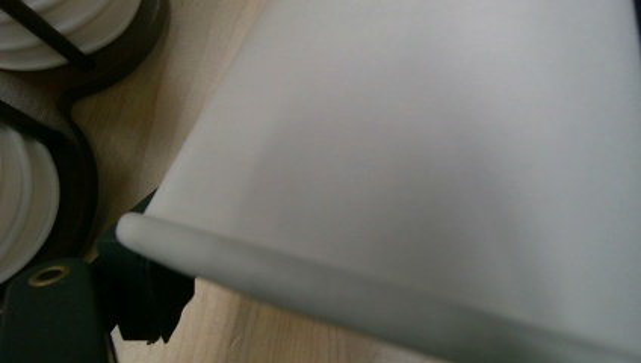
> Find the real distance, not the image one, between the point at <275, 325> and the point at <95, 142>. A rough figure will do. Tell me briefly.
They're about 0.12 m apart.
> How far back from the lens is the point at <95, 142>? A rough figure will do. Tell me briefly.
Approximately 0.15 m.
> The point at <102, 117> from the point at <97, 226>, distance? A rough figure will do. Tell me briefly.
That's roughly 0.05 m.
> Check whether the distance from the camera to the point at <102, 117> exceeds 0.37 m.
nope
